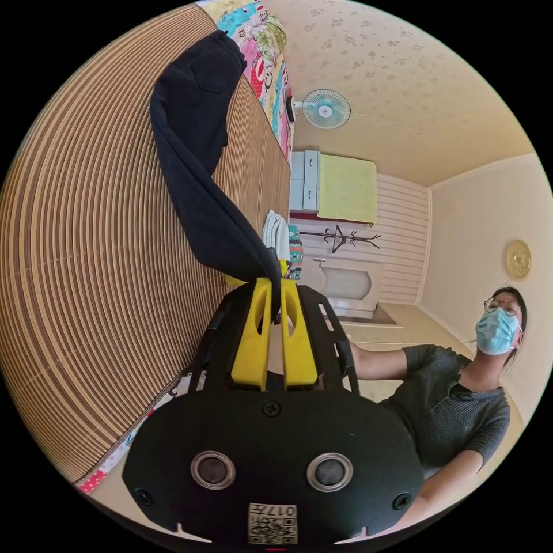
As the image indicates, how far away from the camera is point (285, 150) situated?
40.53 inches

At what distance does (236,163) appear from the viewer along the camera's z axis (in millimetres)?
438

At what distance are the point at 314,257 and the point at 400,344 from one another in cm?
216.7

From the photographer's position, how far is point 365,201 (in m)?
2.339

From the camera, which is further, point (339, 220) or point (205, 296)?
point (339, 220)

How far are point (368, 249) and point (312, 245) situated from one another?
1.137m

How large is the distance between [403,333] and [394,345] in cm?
45.1

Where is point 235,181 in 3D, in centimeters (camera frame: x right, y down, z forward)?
(-14.4, -33.6, 46.2)

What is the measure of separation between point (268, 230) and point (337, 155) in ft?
8.279

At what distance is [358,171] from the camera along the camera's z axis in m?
2.169

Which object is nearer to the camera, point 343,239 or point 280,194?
point 280,194

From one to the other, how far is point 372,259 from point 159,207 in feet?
11.331

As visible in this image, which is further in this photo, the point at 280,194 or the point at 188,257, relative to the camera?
the point at 280,194

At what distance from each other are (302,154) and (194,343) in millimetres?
2920

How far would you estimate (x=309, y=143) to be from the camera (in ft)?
6.268

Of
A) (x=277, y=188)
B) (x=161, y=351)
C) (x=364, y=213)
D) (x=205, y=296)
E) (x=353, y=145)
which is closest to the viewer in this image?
(x=161, y=351)

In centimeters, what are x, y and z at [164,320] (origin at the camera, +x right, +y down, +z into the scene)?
(-22.7, 7.3, 26.7)

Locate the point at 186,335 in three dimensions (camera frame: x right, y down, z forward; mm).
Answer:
(-219, 122, 331)

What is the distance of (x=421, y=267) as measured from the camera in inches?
107.31

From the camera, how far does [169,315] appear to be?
0.916 feet

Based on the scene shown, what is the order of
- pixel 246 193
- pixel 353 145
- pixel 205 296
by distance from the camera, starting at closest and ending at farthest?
1. pixel 205 296
2. pixel 246 193
3. pixel 353 145

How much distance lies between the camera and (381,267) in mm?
2942

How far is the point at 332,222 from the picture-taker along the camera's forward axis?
2.781 metres
